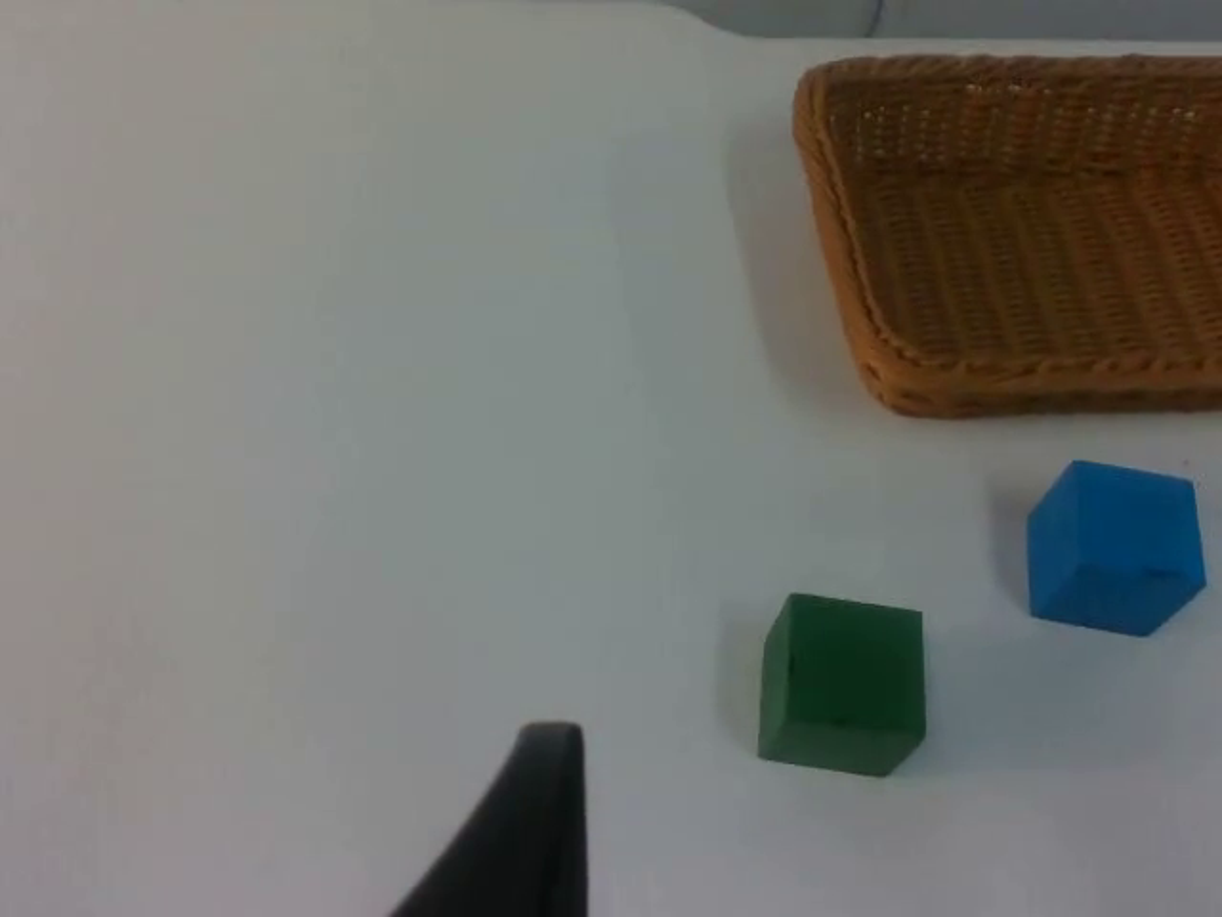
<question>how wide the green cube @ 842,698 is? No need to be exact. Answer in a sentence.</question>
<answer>Side to side, the width of the green cube @ 842,698 is about 6 centimeters.</answer>
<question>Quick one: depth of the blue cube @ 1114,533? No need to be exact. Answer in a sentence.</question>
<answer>The distance from the camera to the blue cube @ 1114,533 is 46 centimeters.</answer>
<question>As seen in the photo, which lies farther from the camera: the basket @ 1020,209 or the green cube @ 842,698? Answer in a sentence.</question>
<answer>Of the basket @ 1020,209 and the green cube @ 842,698, the camera is farther from the basket.</answer>
